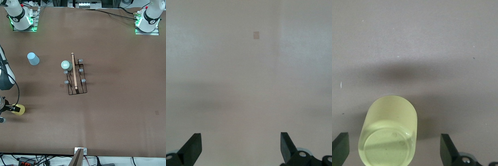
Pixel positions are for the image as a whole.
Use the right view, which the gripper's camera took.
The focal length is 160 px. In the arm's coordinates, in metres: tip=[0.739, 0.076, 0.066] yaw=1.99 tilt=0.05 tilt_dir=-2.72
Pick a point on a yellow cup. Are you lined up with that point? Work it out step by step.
Yellow cup: pixel (389, 136)
Where the gripper would land: (396, 137)
Offset right in the image ≈ -0.005 m
Offset up in the image ≈ 0.009 m
Image right, in the arm's axes = (cos(yaw), sin(yaw)) = (cos(1.99), sin(1.99)) = (-0.407, 0.913)
Image up, in the arm's axes = (-sin(yaw), cos(yaw)) = (-0.913, -0.407)
Move = offset right × image right + offset up × image up = -0.005 × (-0.407, 0.913) + 0.009 × (-0.913, -0.407) = (-0.006, -0.008) m
Goal = tip + move = (0.739, 0.076) + (-0.006, -0.008) = (0.733, 0.068) m
Distance to move = √((-0.006)² + (-0.008)²) = 0.010 m
Lined up (within 0.02 m)? 0.010 < 0.02, so yes
